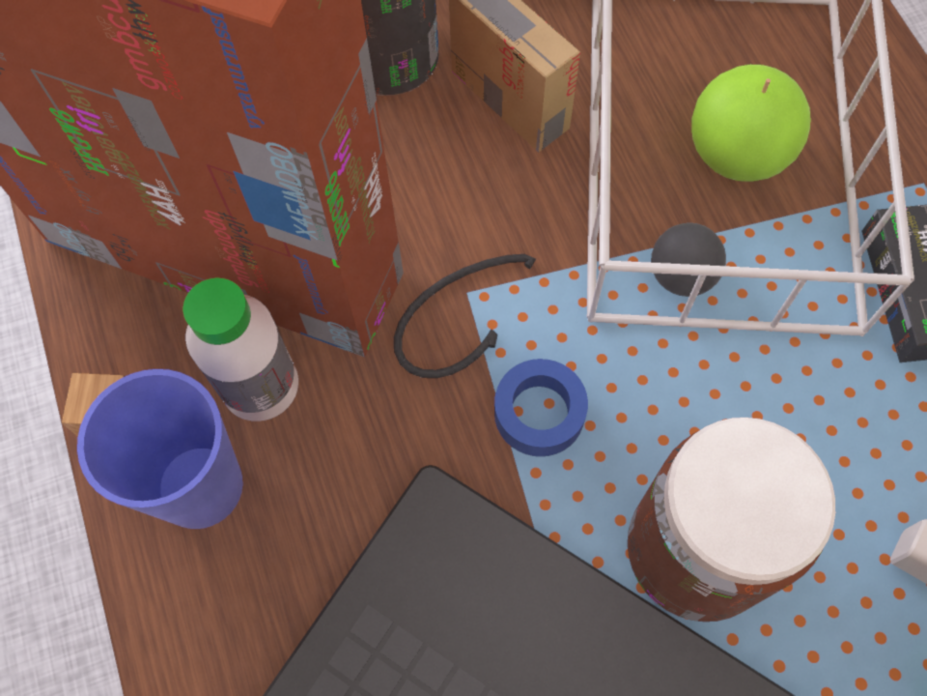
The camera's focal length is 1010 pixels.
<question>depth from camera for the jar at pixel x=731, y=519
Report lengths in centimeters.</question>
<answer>43.5</answer>
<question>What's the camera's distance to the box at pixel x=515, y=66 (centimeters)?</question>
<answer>59.4</answer>
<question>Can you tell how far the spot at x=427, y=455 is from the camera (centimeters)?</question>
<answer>57.1</answer>
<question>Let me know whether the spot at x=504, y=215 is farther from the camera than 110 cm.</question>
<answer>no</answer>
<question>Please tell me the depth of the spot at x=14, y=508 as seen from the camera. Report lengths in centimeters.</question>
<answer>132.4</answer>
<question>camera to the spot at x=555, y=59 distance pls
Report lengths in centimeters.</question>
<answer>57.9</answer>
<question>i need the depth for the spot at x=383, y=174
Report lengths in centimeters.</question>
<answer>50.4</answer>
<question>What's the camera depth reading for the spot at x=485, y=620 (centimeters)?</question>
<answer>52.5</answer>
